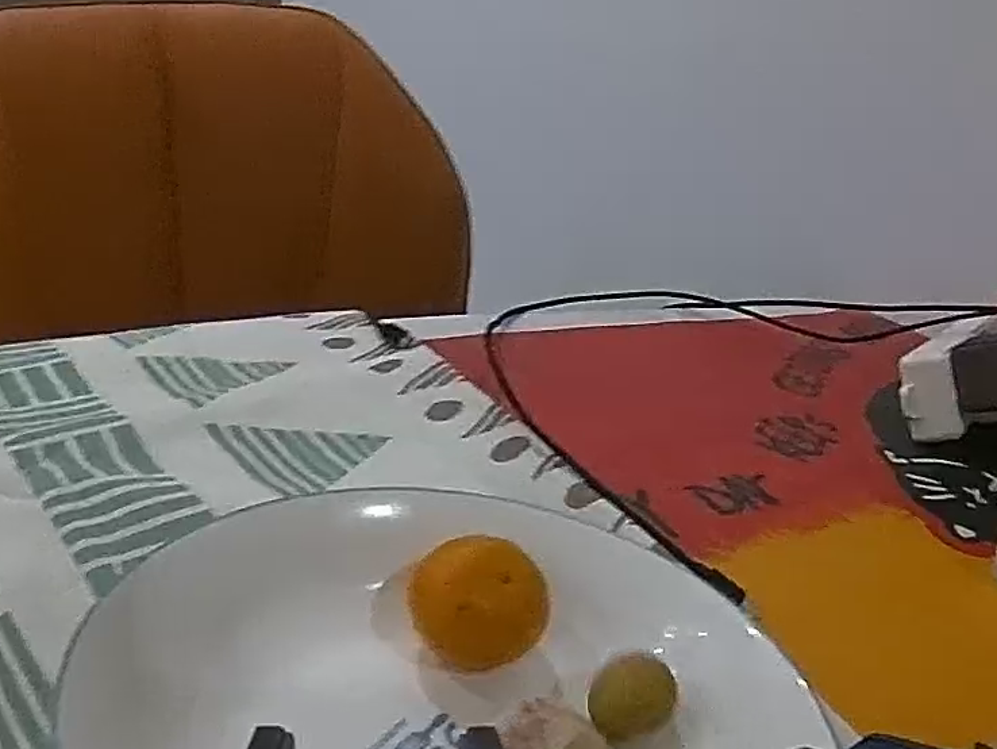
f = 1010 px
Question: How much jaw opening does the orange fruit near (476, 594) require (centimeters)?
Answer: Just about 4.1 centimetres.

